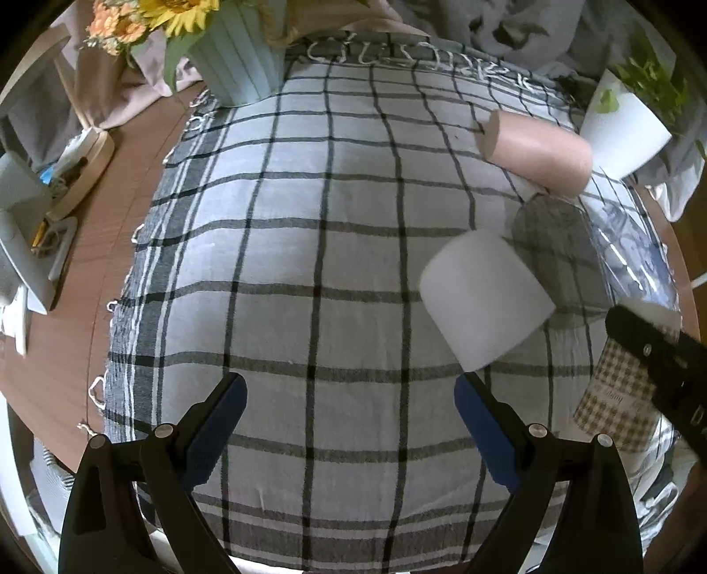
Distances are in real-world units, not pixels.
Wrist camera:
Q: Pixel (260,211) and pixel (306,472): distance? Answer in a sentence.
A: distance from pixel (260,211) to pixel (306,472) is roughly 198 millimetres
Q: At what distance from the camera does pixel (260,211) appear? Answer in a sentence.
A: Pixel (260,211) has a depth from the camera of 206 millimetres.
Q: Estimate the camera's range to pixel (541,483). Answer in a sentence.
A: From the viewpoint of this photo, pixel (541,483) is 43 millimetres away.
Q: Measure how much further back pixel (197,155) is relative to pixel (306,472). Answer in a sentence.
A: From the viewpoint, pixel (197,155) is farther than pixel (306,472) by approximately 87 millimetres.
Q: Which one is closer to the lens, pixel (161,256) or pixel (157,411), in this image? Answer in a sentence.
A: Measured from the camera, the closer of pixel (161,256) and pixel (157,411) is pixel (157,411).
